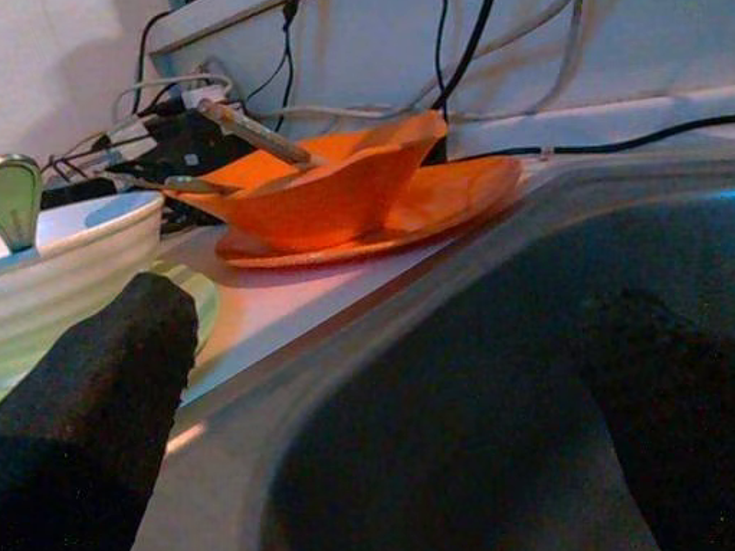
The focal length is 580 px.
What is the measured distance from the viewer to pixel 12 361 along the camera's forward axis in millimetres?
226

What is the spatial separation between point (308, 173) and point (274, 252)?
78 millimetres

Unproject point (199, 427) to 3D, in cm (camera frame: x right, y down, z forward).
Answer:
(-6.0, 5.4, 20.4)

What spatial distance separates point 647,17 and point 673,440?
414mm

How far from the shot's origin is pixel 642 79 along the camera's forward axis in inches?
16.81

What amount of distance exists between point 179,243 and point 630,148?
0.374 meters

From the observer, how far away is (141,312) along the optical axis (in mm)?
83

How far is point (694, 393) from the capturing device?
0.246 feet

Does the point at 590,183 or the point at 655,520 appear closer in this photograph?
the point at 655,520

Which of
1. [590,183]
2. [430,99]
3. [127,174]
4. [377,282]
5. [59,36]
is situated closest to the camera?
[377,282]

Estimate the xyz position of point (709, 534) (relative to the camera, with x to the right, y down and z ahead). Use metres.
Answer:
(0.041, 0.031, 0.071)

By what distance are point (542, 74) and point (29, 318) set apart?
409 millimetres

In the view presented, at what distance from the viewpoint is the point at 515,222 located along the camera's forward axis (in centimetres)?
35.4

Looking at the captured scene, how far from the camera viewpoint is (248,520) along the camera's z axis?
0.528 feet

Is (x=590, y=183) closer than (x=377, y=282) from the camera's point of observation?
No

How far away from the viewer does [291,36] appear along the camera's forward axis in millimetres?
629

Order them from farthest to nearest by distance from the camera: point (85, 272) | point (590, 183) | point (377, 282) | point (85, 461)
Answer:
point (590, 183) > point (377, 282) > point (85, 272) > point (85, 461)

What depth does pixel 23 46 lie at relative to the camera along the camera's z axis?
0.717m

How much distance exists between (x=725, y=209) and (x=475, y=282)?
156 mm

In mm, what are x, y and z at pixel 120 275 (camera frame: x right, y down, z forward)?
(-107, 0, 248)

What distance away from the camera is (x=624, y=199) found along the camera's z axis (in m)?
0.352

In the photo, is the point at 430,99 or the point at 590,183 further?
the point at 430,99

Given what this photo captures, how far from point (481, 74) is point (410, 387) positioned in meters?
0.340
